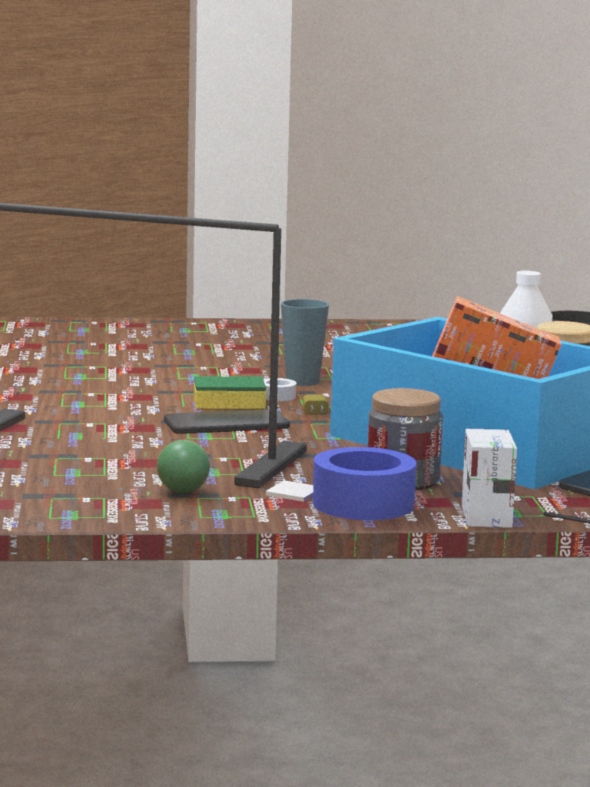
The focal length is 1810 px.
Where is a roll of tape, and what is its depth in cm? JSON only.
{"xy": [364, 483], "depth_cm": 185.2}
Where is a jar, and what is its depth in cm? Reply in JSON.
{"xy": [409, 429], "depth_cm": 194.4}
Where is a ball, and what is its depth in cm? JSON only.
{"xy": [183, 466], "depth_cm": 190.5}
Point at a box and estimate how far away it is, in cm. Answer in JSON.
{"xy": [488, 478], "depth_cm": 183.6}
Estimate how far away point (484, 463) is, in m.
1.832
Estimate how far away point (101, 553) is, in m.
1.803
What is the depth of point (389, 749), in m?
3.259
